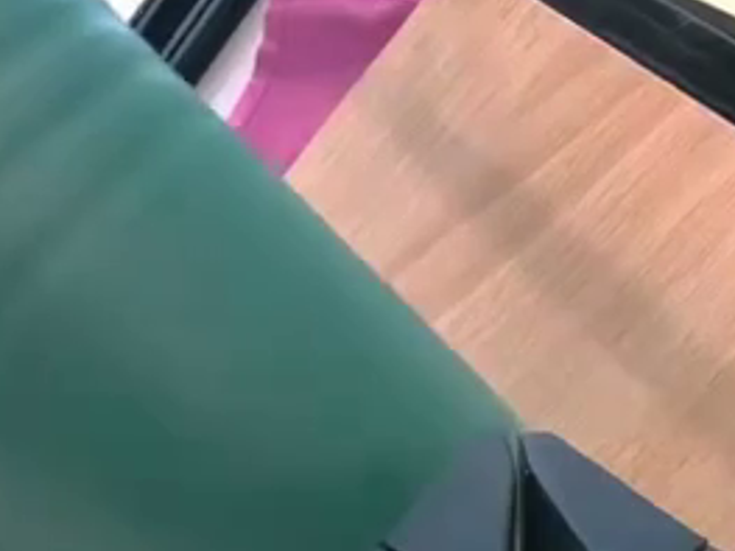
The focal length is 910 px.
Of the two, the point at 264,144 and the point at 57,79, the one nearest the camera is the point at 57,79.
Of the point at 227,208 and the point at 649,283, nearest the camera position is the point at 227,208.
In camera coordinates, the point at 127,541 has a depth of 102 millimeters.
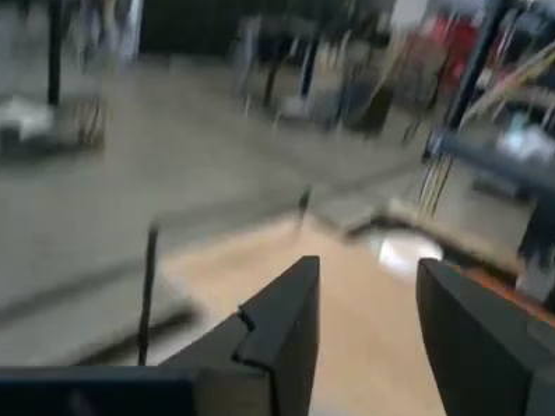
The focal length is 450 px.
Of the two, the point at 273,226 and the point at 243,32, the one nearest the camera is the point at 273,226.
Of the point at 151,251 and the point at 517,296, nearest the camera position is the point at 151,251.
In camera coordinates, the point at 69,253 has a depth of 2010 millimeters.
